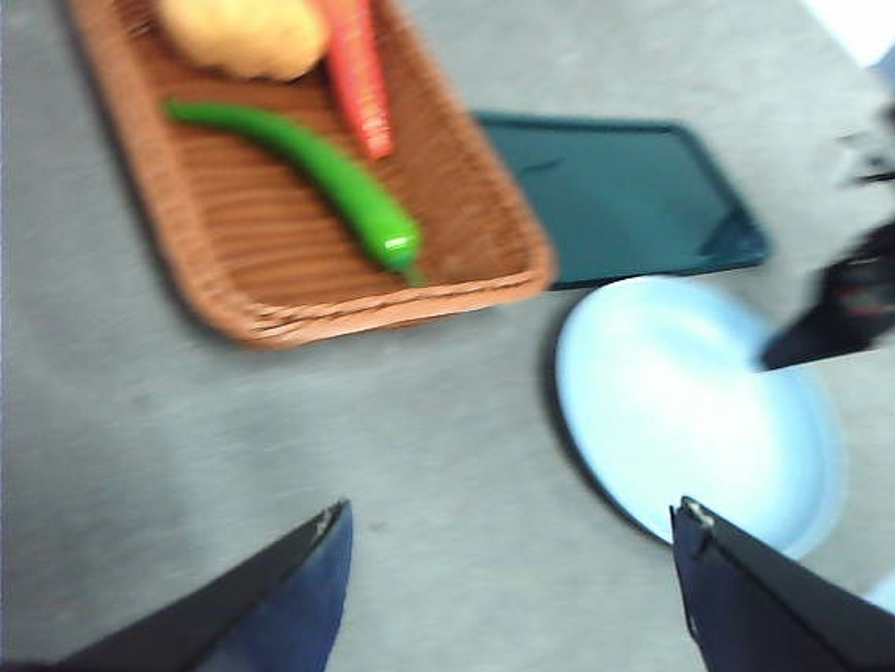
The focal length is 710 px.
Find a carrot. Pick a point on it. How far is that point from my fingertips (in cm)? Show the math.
Where the fingertips would meet: pixel (514, 523), depth ≈ 13.3 cm
Carrot: pixel (364, 88), depth ≈ 44.7 cm
Forward = object depth − fingertip depth = 44.7 − 13.3 = 31.4 cm
Right of the fingertips ≈ -9.4 cm
Down from the fingertips ≈ -20.8 cm
Total distance = √(forward² + right² + down²) = √(31.4² + (-9.4)² + (-20.8)²) = 38.8 cm
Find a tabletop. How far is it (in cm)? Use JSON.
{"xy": [439, 520], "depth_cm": 36.1}
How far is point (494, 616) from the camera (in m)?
0.35
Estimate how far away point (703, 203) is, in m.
0.62
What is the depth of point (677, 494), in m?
0.43
